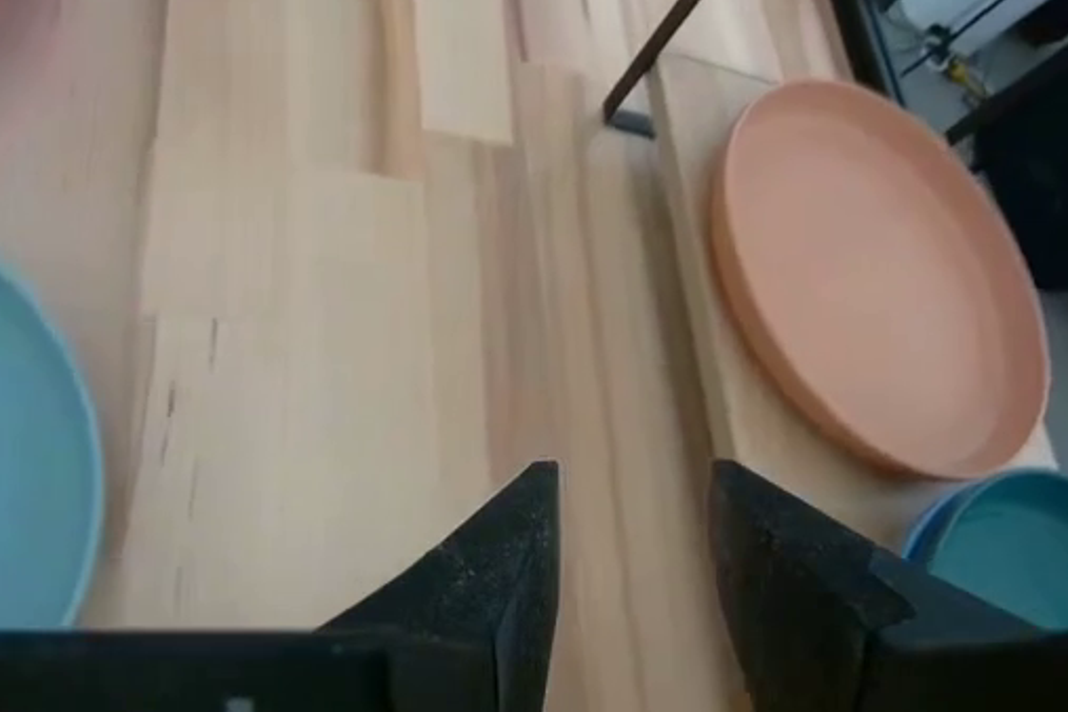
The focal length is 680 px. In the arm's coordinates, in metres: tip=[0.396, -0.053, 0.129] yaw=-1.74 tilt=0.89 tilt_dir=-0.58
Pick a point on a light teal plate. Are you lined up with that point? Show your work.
Light teal plate: pixel (3, 437)
Going straight down, the gripper lands at: (424, 583)
Error right in the picture: about -0.120 m
Error up in the picture: about 0.029 m
Picture right, in the arm's axes = (cos(yaw), sin(yaw)) = (cos(-1.74), sin(-1.74)) = (-0.168, -0.986)
Picture up, in the arm's axes = (-sin(yaw), cos(yaw)) = (0.986, -0.168)
Move = error right * picture right + error up * picture up = -0.120 * (-0.168, -0.986) + 0.029 * (0.986, -0.168) = (0.049, 0.113) m
Target = tip + move = (0.396, -0.053) + (0.049, 0.113) = (0.445, 0.060) m
Length of the move = sqrt(0.049^2 + 0.113^2) = 0.123 m
Lined up (within 0.02 m)? 0.123 >= 0.02, so no
